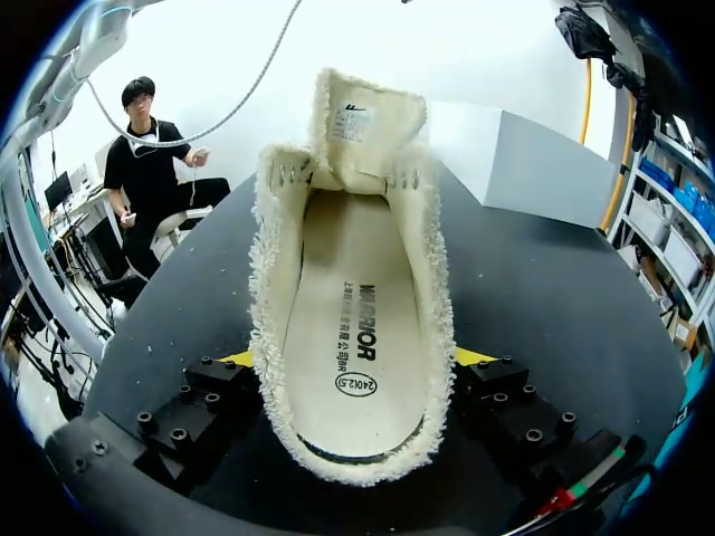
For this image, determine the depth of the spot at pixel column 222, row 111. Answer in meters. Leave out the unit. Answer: 1.142
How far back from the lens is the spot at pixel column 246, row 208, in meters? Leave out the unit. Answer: 0.277
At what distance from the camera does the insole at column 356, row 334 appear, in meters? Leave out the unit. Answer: 0.107
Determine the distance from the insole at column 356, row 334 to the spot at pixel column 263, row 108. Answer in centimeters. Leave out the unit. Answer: 161.0
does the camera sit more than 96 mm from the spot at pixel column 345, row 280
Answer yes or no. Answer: yes
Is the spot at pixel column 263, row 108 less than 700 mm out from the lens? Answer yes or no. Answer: no
